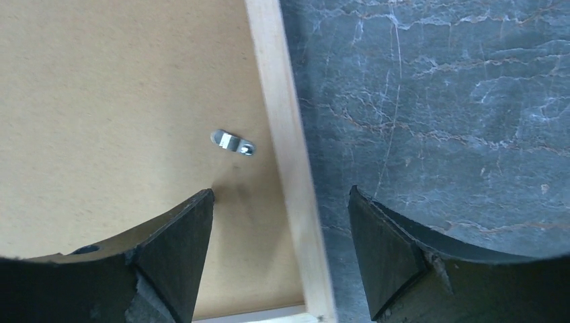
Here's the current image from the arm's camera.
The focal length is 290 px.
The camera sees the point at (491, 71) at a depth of 5.7 inches.
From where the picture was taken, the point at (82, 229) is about 6.7 inches away.
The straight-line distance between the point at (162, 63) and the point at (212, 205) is 3.1 inches.
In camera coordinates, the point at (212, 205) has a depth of 5.9 inches.
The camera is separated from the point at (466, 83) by 5.8 inches.
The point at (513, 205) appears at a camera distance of 6.1 inches.
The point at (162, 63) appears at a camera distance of 6.1 inches.
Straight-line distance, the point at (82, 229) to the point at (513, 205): 9.5 inches.
